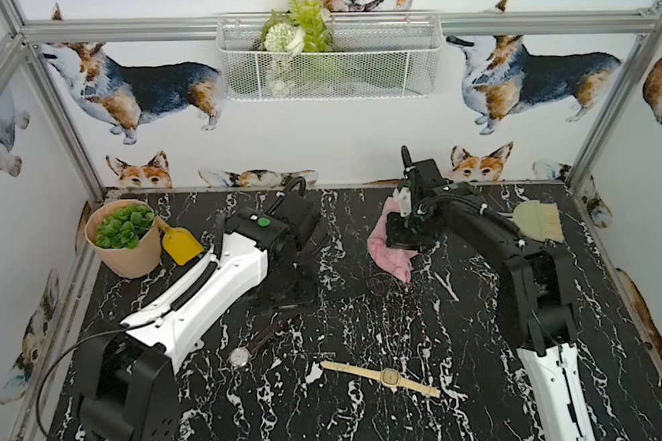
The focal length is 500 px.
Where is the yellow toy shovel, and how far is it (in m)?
(182, 248), 1.118 m
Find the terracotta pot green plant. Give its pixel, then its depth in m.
(126, 235), 0.966 m
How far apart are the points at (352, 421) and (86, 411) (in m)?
0.50
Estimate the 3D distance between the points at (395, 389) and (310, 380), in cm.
15.5
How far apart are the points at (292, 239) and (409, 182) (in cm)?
37.2
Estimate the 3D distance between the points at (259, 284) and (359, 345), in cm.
41.3
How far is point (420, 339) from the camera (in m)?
0.98
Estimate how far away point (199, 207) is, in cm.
121.1
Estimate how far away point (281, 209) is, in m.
0.71
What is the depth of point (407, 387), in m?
0.91
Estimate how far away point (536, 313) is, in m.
0.67
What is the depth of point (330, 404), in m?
0.90
